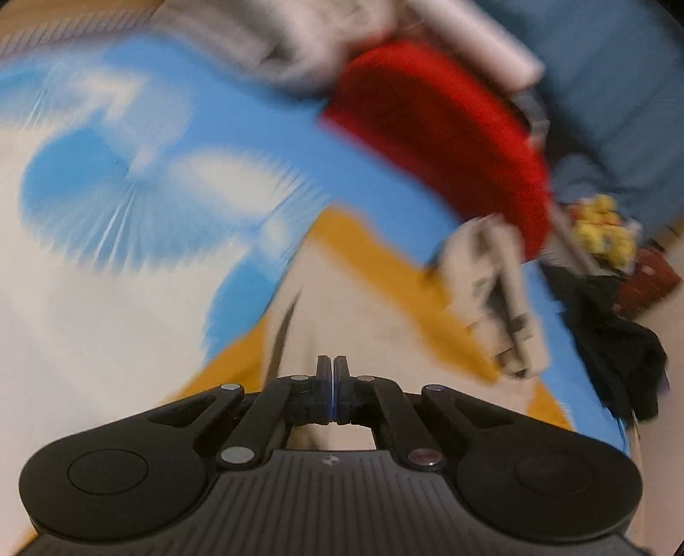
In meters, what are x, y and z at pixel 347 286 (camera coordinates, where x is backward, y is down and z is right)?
(-0.302, 0.001, 0.012)

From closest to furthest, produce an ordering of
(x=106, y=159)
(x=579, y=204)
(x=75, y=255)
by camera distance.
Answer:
(x=75, y=255) → (x=106, y=159) → (x=579, y=204)

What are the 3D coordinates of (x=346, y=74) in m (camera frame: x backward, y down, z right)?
(-0.523, -0.411, 0.023)

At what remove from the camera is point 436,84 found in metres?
0.466

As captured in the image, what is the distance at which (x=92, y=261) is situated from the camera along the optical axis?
0.211 m

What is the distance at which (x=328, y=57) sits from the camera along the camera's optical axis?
20.07 inches

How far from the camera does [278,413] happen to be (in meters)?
0.079

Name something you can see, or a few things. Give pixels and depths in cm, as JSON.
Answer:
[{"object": "large beige garment", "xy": [364, 308], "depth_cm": 29.4}, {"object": "orange cloth", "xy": [385, 265], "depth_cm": 36.4}, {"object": "sheet", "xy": [107, 192], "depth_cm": 25.3}, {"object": "folded red blanket", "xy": [440, 137], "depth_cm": 53.7}]

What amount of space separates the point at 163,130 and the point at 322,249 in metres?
0.280

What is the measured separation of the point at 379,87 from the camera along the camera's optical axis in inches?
20.17

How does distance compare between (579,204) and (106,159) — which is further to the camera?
(579,204)

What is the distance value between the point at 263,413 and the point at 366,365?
19.5cm

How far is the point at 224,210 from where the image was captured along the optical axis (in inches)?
12.86

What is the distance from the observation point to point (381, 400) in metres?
0.088

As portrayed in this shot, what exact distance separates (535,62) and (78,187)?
921 mm

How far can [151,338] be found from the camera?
21.1 cm

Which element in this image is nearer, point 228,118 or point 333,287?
point 333,287

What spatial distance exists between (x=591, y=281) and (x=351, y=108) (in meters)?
0.972
